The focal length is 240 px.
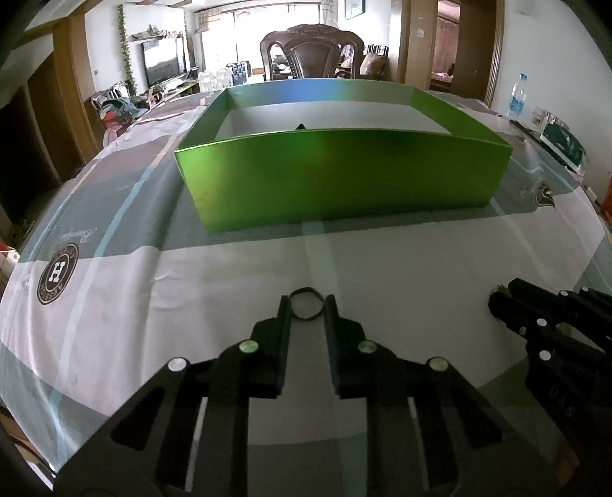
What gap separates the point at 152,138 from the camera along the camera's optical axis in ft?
1.137

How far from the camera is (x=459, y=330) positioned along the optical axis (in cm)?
11.7

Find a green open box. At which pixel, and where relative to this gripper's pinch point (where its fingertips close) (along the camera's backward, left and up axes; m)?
(344,180), offset (-0.024, -0.026, 0.077)

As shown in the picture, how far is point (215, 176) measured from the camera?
0.137 meters

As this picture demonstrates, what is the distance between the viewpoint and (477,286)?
0.446ft

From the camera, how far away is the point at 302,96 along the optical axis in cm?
28.0

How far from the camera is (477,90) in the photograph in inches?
75.66

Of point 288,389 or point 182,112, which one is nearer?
point 288,389

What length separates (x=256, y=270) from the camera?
15.2 centimetres

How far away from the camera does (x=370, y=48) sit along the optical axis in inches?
88.92

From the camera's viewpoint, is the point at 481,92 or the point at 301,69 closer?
the point at 301,69

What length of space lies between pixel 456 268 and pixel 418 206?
0.063 m

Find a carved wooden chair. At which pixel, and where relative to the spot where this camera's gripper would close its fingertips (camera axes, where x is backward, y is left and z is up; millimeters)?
(312, 54), offset (-654, -27, 855)

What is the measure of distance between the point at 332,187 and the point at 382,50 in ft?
9.502

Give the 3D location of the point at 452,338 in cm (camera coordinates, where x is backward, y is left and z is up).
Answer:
(-11.4, -8.9, -5.9)

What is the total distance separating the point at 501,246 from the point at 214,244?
24.8cm

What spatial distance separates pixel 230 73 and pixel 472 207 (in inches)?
198.65

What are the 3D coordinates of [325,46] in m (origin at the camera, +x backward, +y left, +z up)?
(-0.759, -0.083, 0.852)

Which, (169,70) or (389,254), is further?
(169,70)

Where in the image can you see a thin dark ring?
(306, 311)
